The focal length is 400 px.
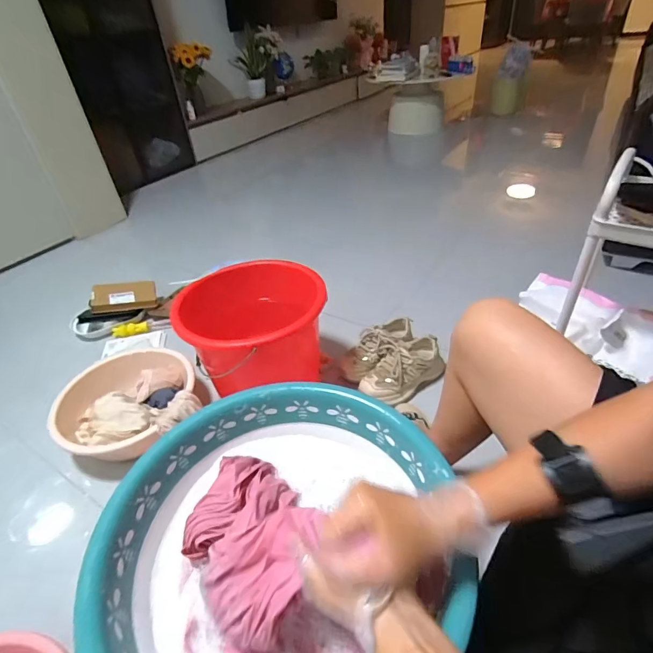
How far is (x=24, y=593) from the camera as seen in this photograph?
2.367 feet

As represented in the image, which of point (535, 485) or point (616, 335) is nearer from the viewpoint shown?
point (535, 485)

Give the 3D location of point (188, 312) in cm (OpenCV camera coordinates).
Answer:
(-33.0, -3.4, 95.8)

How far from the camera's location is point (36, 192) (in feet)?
5.822

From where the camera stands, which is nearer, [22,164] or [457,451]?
[457,451]

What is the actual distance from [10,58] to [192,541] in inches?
74.29

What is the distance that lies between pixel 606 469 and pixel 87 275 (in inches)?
91.22

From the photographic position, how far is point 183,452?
501 mm

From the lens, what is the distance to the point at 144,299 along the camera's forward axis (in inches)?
54.59

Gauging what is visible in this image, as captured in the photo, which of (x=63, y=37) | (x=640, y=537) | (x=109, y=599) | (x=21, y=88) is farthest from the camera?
(x=63, y=37)

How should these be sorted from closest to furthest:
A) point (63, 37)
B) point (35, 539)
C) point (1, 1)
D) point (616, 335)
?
point (616, 335) < point (35, 539) < point (1, 1) < point (63, 37)

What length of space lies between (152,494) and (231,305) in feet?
1.999

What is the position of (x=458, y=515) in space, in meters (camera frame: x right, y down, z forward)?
(0.105, 0.149, 0.316)

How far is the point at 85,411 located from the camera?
0.983m

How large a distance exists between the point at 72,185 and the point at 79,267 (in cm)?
40.0

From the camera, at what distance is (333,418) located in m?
0.537

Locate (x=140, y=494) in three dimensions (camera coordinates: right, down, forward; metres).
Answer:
(-0.210, 0.190, 0.453)

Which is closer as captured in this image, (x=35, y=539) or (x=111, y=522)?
(x=111, y=522)

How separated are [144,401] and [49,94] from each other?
1.456m

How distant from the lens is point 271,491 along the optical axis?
465mm

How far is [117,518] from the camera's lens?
1.393 ft

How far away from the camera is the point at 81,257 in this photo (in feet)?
6.678

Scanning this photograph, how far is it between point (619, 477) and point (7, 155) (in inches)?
85.66
